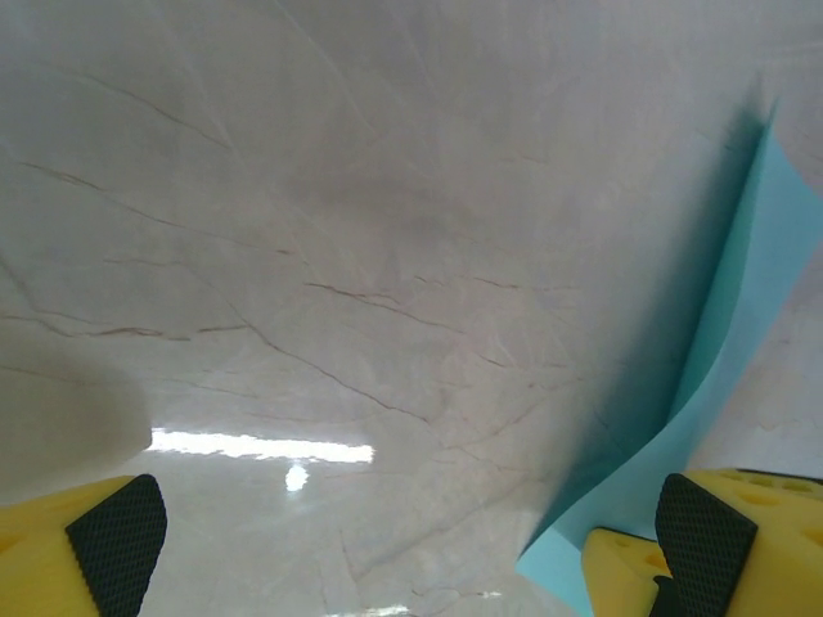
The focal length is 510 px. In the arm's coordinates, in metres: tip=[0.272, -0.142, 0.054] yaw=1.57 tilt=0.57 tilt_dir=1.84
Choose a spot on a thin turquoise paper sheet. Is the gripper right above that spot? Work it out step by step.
Thin turquoise paper sheet: at (776, 232)
Where the gripper would land: (325, 413)
Gap right in the picture ~ 0.200 m
Gap up in the picture ~ 0.028 m
Picture right, in the arm's axes = (cos(yaw), sin(yaw)) = (cos(1.57), sin(1.57)) = (0.001, 1.000)
Picture up, in the arm's axes = (-sin(yaw), cos(yaw)) = (-1.000, 0.001)
Move = gap right * picture right + gap up * picture up = 0.200 * (0.001, 1.000) + 0.028 * (-1.000, 0.001) = (-0.028, 0.200) m
Goal = tip + move = (0.272, -0.142) + (-0.028, 0.200) = (0.244, 0.058) m
Length of the move = sqrt((-0.028)**2 + 0.200**2) = 0.202 m
Lined up (within 0.02 m)? 0.202 >= 0.02, so no
